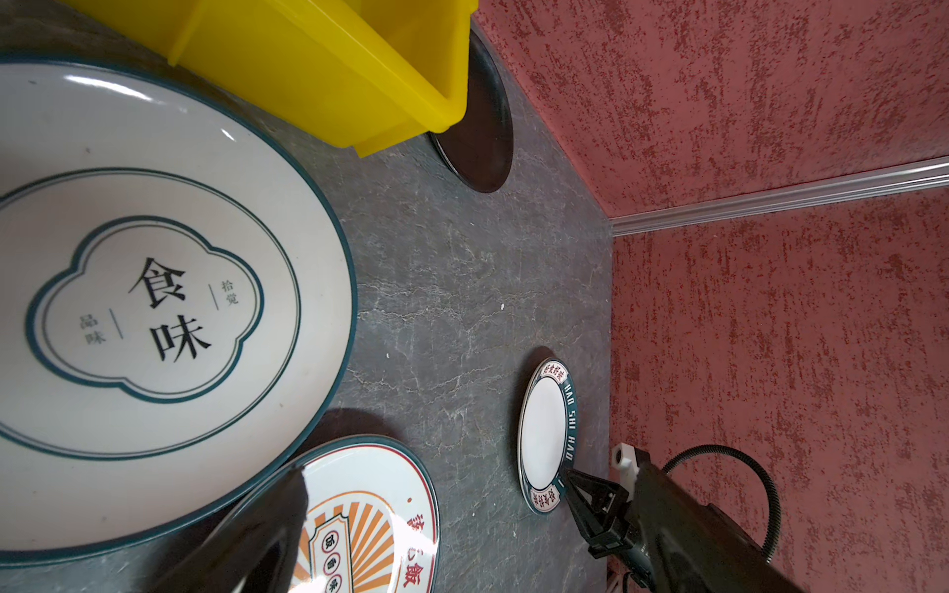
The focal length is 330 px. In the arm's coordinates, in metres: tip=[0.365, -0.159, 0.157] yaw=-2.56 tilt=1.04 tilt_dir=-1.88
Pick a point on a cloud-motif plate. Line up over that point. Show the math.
Cloud-motif plate: at (153, 298)
Where the gripper would land: (258, 417)
Error right in the picture ~ -0.044 m
Error up in the picture ~ 0.057 m
Picture right, in the arm's axes = (cos(yaw), sin(yaw)) = (cos(-2.56), sin(-2.56)) = (-0.836, -0.549)
Picture up, in the arm's axes = (-sin(yaw), cos(yaw)) = (0.549, -0.836)
Move = error right * picture right + error up * picture up = -0.044 * (-0.836, -0.549) + 0.057 * (0.549, -0.836) = (0.068, -0.023) m
New position = tip + move = (0.365, -0.159) + (0.068, -0.023) = (0.433, -0.182) m
Length of the move = sqrt(0.068**2 + (-0.023)**2) = 0.072 m
Lined up before the move (within 0.02 m)? 0.072 >= 0.02, so no
